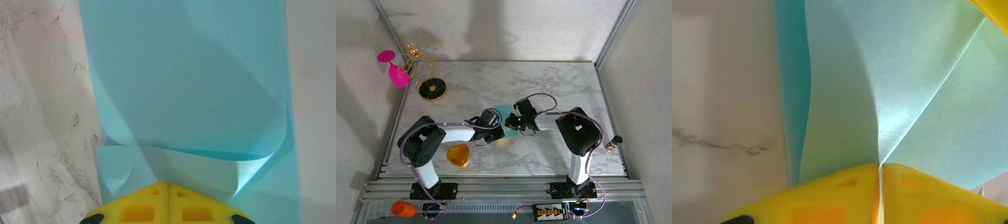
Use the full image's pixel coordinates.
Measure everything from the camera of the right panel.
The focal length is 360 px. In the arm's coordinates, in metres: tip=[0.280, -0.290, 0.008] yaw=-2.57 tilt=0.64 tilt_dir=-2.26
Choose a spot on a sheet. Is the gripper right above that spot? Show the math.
Sheet: at (886, 35)
Where the gripper would land: (879, 181)
Gap right in the picture ≈ 0.001 m
Gap up in the picture ≈ 0.040 m
Picture right, in the arm's axes = (cos(yaw), sin(yaw)) = (cos(-2.57), sin(-2.57)) = (-0.841, -0.541)
Picture up, in the arm's axes = (-sin(yaw), cos(yaw)) = (0.541, -0.841)
Move = gap right × picture right + gap up × picture up = 0.001 × (-0.841, -0.541) + 0.040 × (0.541, -0.841) = (0.021, -0.034) m
New position = tip + move = (0.280, -0.290) + (0.021, -0.034) = (0.301, -0.324) m
Length of the move = √(0.021² + (-0.034)²) = 0.040 m
Lined up (within 0.02 m)? 0.040 ≥ 0.02, so no
